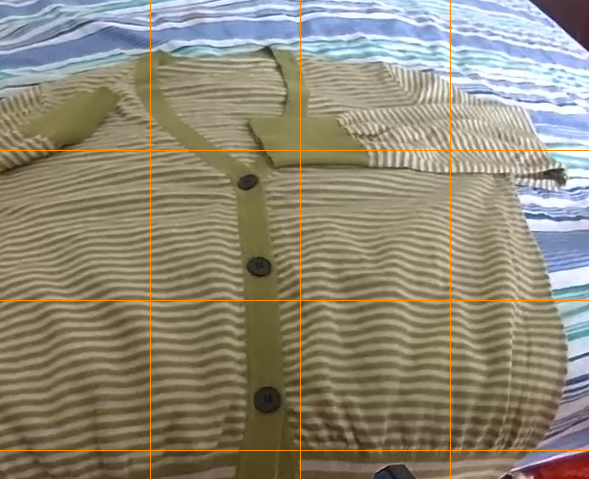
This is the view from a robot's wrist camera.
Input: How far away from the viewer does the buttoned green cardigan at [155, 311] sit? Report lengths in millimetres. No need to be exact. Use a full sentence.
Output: From the lens, the buttoned green cardigan at [155, 311] is about 267 mm away.
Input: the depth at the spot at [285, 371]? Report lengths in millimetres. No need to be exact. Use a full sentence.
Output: The spot at [285, 371] appears at a camera distance of 262 mm.
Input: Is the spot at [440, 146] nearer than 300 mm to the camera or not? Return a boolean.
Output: False
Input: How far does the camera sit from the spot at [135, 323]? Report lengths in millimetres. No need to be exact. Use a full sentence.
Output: The depth of the spot at [135, 323] is 259 mm.
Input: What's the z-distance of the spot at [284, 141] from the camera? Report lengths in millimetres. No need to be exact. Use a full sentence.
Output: Looking through the camera, the spot at [284, 141] is about 405 mm away.
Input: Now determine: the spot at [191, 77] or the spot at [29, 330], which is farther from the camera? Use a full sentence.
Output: Looking at the spot at [191, 77] and the spot at [29, 330], the one further back is the spot at [191, 77].
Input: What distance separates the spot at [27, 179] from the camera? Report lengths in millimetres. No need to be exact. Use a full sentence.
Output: The distance between the lens and the spot at [27, 179] is 352 mm.
